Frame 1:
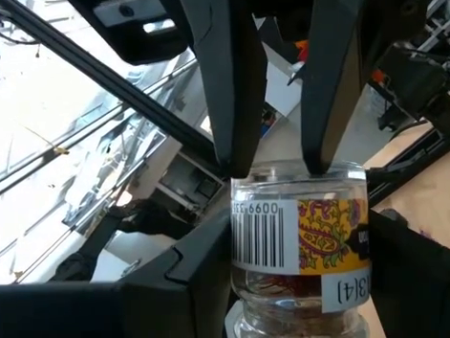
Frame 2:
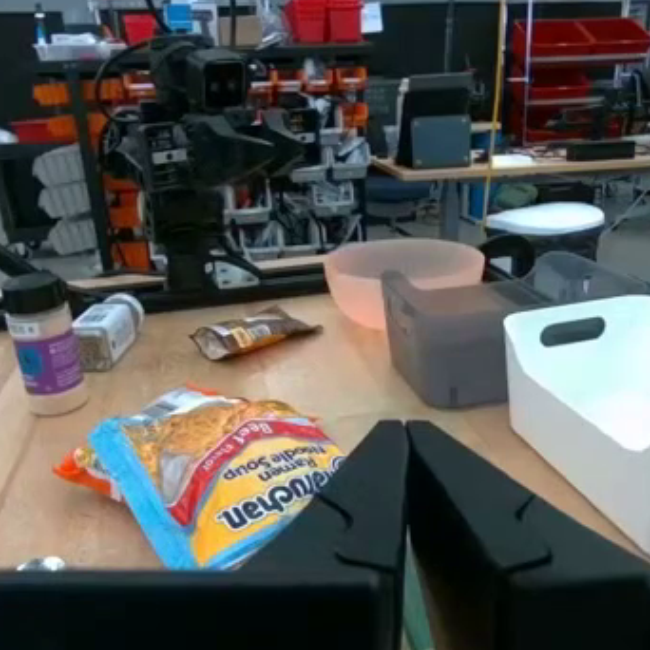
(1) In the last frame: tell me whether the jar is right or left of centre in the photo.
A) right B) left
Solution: B)
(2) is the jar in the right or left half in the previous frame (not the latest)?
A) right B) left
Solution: A)
